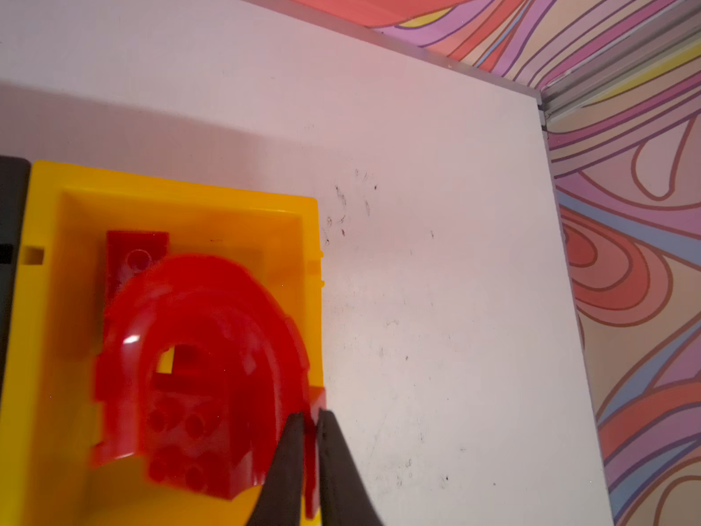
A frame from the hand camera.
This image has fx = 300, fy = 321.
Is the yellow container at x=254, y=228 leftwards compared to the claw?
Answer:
yes
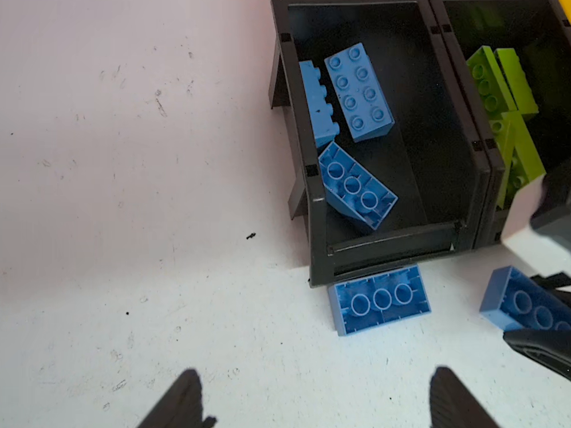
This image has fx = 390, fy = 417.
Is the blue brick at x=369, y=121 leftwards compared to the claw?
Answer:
no
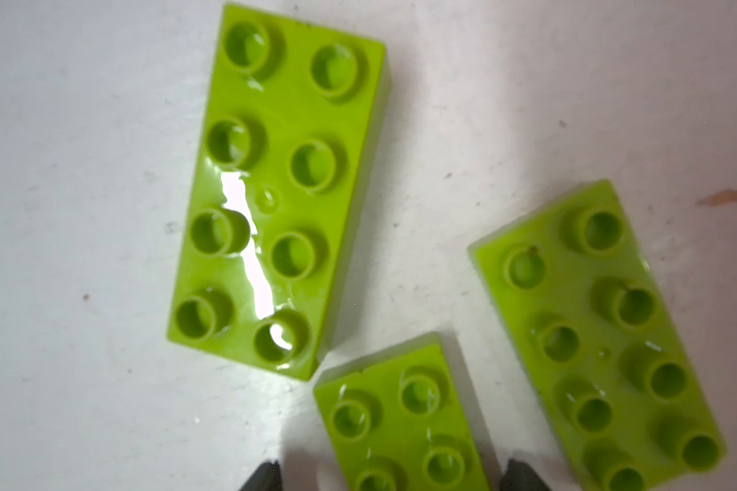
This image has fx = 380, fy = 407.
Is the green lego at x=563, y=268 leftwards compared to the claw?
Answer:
no
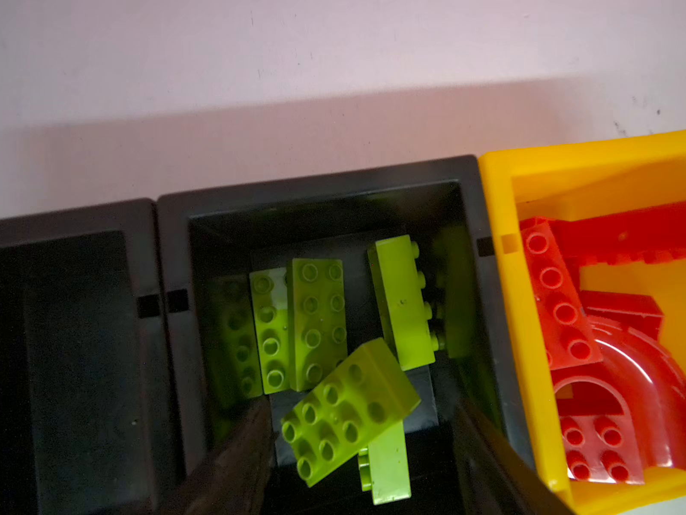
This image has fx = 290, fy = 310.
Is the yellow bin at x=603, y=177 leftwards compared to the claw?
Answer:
no
